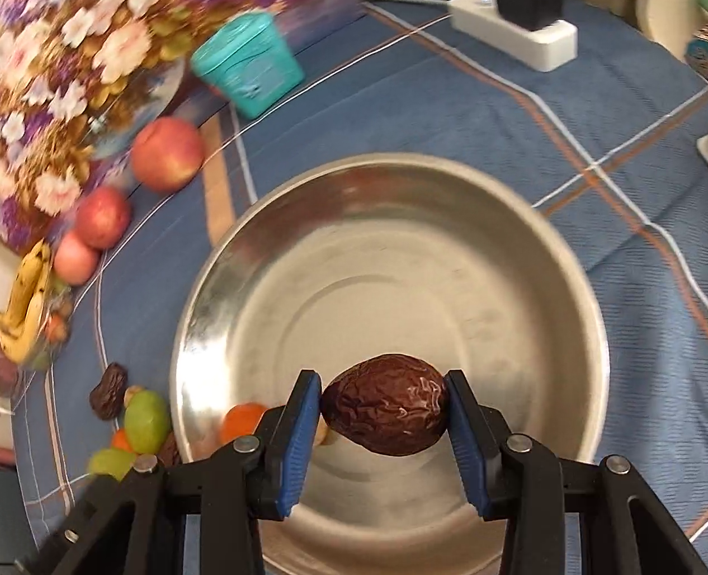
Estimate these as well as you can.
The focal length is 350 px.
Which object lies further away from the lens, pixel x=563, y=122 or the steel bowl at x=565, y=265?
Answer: Pixel x=563, y=122 is further away.
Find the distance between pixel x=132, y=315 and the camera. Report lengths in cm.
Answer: Looks like 27.8 centimetres.
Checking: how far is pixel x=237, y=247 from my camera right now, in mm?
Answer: It's 208 millimetres away.
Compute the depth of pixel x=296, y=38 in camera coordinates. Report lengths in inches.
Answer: About 12.0 inches.
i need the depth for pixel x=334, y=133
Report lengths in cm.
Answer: 23.5 centimetres, roughly.
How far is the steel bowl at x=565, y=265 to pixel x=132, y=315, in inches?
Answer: Straight line: 13.4 inches.
